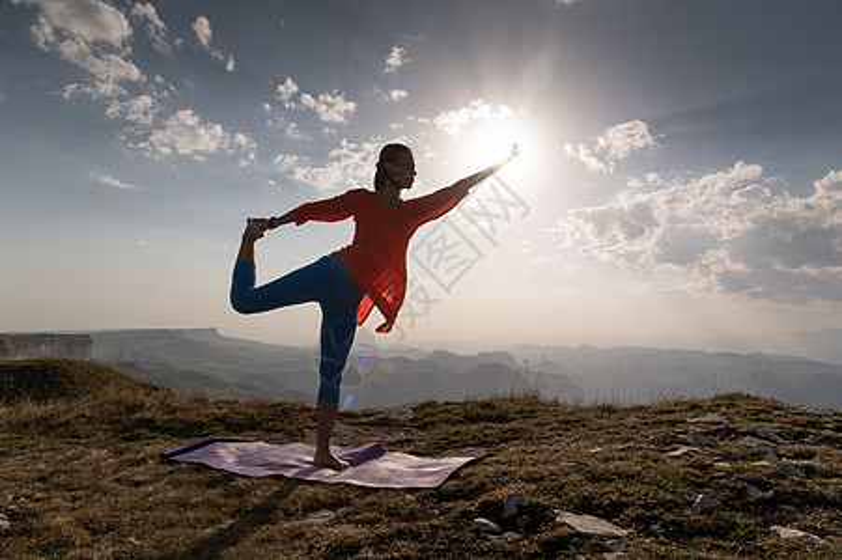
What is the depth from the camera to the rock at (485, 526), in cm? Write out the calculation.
Opposite edges: (473, 519), (500, 533)
Physical size parallel to the image plane ~ 20.4 cm
Size in the image = sqrt((500 - 473)**2 + (533 - 519)**2) = 30 px
Focal length ~ 430 px
Distance = focal length * physical size / size in the image = 430 * 20.4 / 30 = 292.4 cm
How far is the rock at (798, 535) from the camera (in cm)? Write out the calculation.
Opposite edges: (771, 531), (825, 541)
Physical size parallel to the image plane ~ 32.3 cm
Size in the image = sqrt((825 - 771)**2 + (541 - 531)**2) = 55 px
Distance = focal length * physical size / size in the image = 430 * 32.3 / 55 = 252.5 cm
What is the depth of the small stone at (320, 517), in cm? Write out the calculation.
Opposite edges: (305, 521), (336, 513)
Physical size parallel to the image plane ~ 25.8 cm
Size in the image = sqrt((336 - 305)**2 + (521 - 513)**2) = 32 px
Distance = focal length * physical size / size in the image = 430 * 25.8 / 32 = 346.7 cm
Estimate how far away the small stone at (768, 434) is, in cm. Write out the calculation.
Opposite edges: (755, 429), (784, 440)
Physical size parallel to the image plane ~ 34.2 cm
Size in the image = sqrt((784 - 755)**2 + (440 - 429)**2) = 31 px
Distance = focal length * physical size / size in the image = 430 * 34.2 / 31 = 474.4 cm
